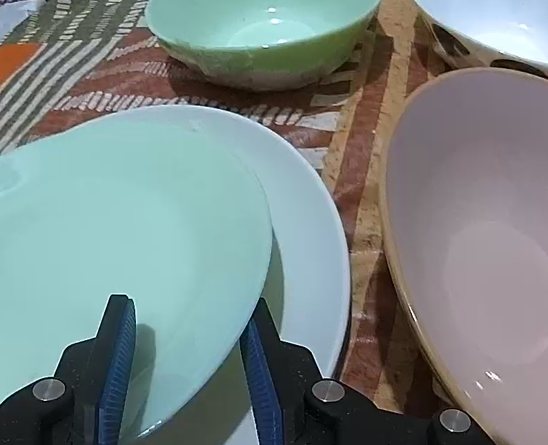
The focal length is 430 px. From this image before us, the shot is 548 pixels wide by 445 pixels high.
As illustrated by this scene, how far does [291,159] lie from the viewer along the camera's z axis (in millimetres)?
168

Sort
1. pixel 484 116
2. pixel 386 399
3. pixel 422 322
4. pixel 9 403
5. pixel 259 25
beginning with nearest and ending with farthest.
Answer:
pixel 9 403, pixel 422 322, pixel 386 399, pixel 484 116, pixel 259 25

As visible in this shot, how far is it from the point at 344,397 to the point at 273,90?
18.1cm

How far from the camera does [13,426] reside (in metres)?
0.06

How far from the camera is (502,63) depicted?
7.09 inches

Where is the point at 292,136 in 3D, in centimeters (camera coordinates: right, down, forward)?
(0.9, -4.1, 20.1)

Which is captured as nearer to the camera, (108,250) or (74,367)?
(74,367)

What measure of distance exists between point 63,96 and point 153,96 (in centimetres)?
8.1

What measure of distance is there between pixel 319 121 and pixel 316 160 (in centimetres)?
2.6

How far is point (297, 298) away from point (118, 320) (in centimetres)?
5.9

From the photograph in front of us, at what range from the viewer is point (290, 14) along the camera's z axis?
0.895ft

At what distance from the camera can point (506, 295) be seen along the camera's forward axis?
15.0cm

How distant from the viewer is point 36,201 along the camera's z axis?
16.3 centimetres

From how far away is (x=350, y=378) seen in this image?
134 mm

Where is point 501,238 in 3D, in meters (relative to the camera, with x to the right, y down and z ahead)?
(0.097, 0.007, 0.162)

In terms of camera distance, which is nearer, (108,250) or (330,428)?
(330,428)

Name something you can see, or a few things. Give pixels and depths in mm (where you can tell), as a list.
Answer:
- white plate (304, 245): 146 mm
- green bowl (263, 12): 277 mm
- large pink bowl (547, 330)
- mint green plate (70, 259): 145 mm
- white spotted bowl (515, 14): 244 mm

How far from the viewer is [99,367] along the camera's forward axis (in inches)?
3.22
